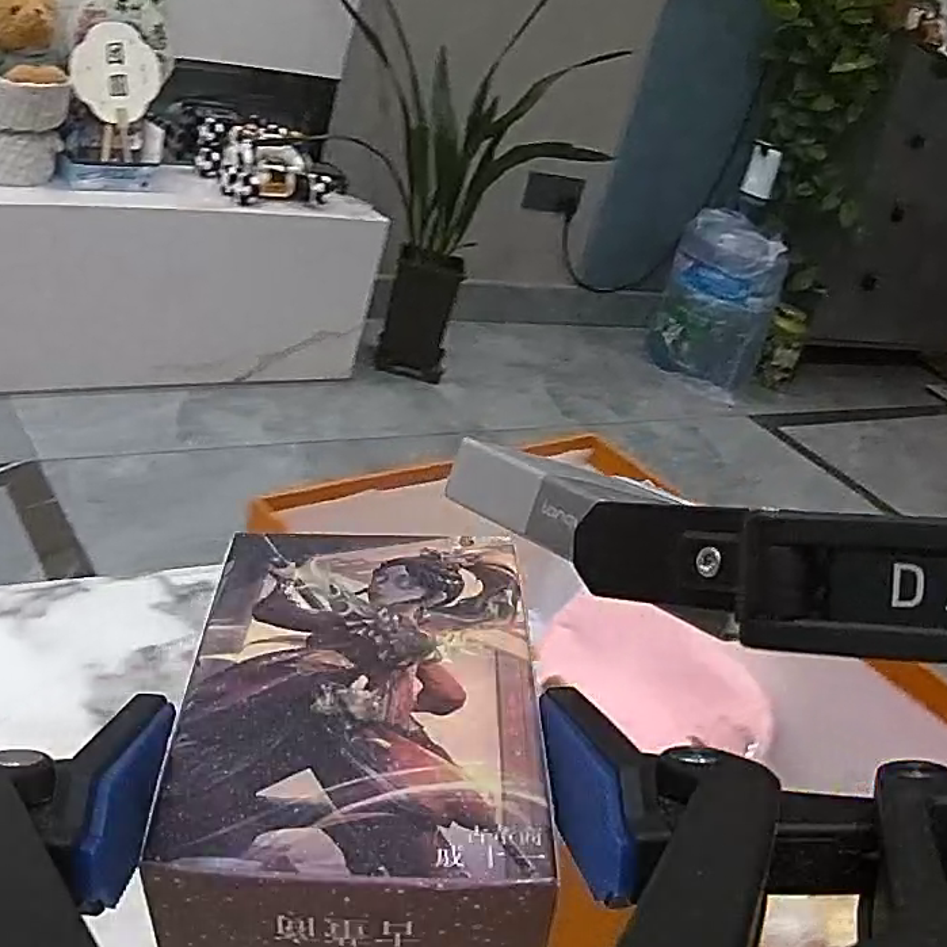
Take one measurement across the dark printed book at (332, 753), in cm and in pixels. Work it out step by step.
Physical size ≈ 5.1 cm
Endpoints: (169, 750), (542, 758)
Size in pixels = √((542 - 169)² + (758 - 750)²) = 373 px
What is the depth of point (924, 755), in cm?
38.2
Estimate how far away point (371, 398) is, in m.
1.763
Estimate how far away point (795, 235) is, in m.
2.299
